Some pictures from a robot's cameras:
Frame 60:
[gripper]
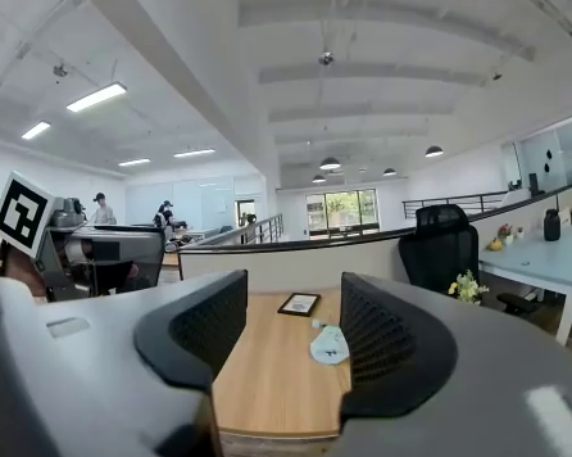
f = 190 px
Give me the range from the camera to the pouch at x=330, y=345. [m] 0.63 m
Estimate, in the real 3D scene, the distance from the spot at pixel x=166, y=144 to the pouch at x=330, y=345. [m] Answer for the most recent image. 6.69 m
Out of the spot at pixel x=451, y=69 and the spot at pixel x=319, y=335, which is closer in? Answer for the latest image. the spot at pixel x=319, y=335
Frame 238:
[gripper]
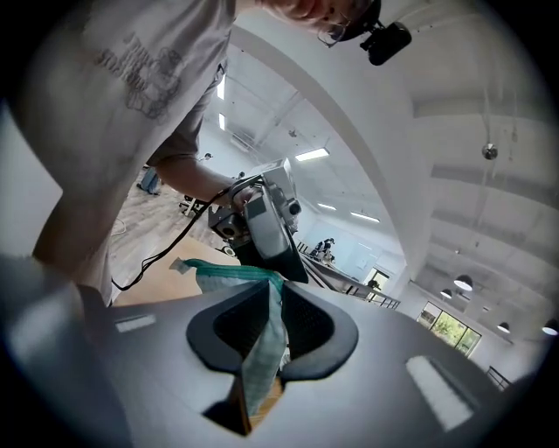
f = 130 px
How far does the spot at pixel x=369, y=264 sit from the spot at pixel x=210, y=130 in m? 8.49 m
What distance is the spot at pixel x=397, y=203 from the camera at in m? 1.45 m
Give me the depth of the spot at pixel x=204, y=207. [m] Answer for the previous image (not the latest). 5.60 m
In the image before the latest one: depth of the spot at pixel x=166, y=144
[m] 5.16 m
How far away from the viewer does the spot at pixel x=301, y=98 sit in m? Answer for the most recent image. 2.20 m
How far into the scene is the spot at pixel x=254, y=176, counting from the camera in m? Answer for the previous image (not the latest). 5.69 m
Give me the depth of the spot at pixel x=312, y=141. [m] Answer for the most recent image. 3.64 m
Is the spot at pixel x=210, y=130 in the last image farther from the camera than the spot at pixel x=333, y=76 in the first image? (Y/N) Y
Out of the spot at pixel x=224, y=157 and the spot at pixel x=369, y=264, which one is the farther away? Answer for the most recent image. the spot at pixel x=224, y=157
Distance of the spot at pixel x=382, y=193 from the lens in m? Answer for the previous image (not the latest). 6.53 m
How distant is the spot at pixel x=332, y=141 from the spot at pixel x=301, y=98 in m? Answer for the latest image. 1.41 m
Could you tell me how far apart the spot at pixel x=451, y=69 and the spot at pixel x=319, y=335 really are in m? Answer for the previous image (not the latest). 5.34 m
